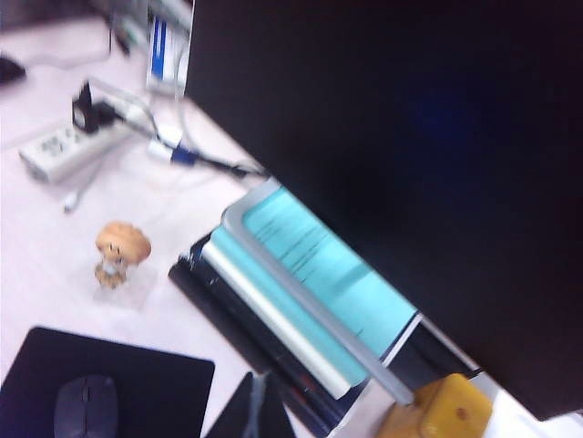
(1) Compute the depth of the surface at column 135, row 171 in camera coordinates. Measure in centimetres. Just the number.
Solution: 65.8
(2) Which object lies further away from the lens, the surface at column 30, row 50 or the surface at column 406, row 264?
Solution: surface at column 30, row 50
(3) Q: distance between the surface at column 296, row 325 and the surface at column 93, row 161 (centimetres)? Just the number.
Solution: 40.8
